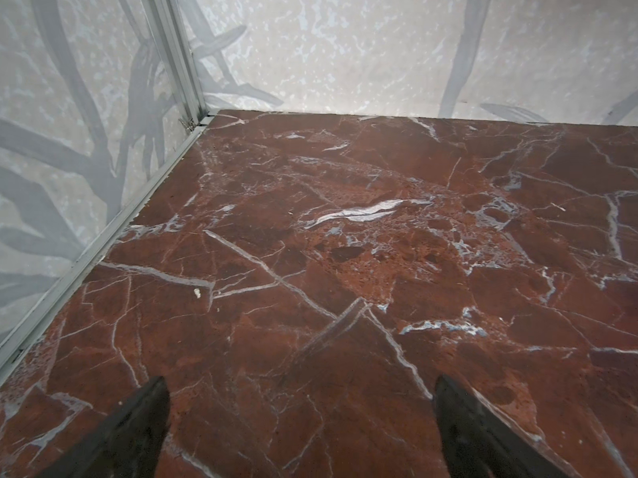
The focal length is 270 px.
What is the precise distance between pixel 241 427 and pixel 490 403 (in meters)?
0.140

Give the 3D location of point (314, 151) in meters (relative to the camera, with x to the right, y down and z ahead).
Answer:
(-0.007, -0.098, 0.323)

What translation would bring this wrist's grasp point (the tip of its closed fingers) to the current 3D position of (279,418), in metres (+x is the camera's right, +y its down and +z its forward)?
(-0.015, 0.044, 0.056)

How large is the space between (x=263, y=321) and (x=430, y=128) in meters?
0.310

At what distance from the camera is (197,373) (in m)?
0.163

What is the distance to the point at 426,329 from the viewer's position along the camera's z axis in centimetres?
18.5

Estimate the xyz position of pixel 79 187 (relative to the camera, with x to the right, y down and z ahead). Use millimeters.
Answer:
(-262, -53, 276)

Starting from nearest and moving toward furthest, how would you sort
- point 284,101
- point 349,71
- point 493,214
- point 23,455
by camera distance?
point 23,455, point 493,214, point 349,71, point 284,101

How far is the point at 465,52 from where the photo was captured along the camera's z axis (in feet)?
1.155

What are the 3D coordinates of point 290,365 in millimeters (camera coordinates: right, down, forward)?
(-19, 75, 168)

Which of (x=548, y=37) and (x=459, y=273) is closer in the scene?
(x=459, y=273)

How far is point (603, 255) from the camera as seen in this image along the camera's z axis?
226 millimetres

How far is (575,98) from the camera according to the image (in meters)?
0.371

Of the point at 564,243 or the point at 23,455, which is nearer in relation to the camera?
the point at 23,455

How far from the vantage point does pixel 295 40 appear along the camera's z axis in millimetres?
364

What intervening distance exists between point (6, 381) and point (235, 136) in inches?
11.70

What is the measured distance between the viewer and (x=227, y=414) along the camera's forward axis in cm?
15.0

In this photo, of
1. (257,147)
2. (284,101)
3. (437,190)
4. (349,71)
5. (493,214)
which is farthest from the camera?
(284,101)

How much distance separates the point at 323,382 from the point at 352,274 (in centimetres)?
7.8

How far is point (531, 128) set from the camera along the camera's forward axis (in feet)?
1.161

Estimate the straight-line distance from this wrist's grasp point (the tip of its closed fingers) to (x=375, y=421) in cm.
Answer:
8.1

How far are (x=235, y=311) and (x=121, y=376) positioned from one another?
0.078 meters

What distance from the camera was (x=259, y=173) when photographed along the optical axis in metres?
0.296

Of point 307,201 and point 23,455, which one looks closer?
point 23,455

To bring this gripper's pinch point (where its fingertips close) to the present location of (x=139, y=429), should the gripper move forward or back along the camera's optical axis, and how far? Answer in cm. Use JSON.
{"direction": "back", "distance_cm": 1.9}

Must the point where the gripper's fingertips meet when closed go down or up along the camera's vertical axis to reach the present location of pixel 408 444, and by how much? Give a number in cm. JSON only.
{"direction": "down", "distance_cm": 5.0}

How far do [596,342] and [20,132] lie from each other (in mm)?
465
